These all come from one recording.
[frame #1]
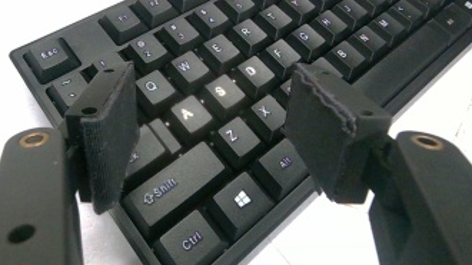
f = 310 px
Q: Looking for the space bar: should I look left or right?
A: right
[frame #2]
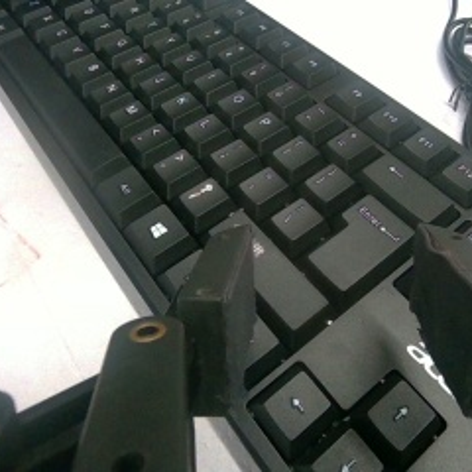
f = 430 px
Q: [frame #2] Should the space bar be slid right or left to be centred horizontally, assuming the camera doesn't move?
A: right
